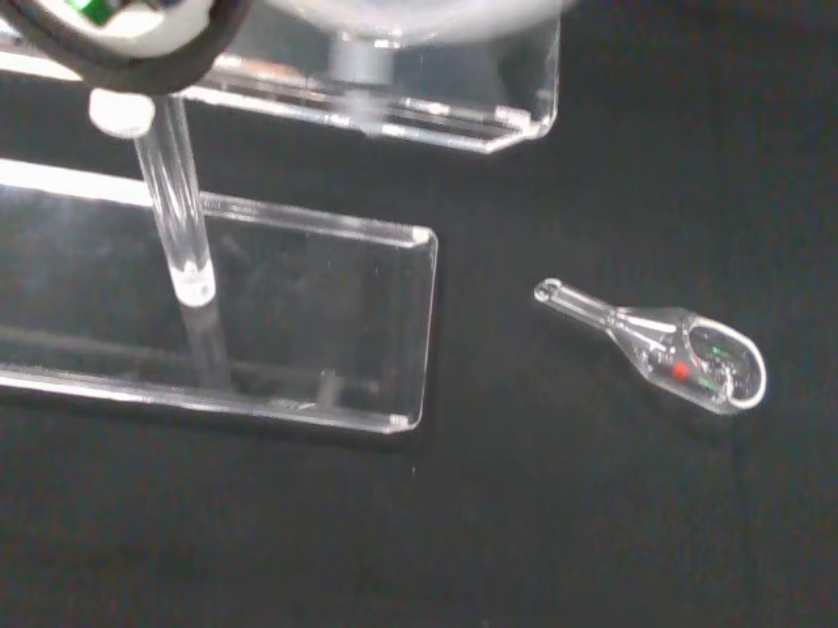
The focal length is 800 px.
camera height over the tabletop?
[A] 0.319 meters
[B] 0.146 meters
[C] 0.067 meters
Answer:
A
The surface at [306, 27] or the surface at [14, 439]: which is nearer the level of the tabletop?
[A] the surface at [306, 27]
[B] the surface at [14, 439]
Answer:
B
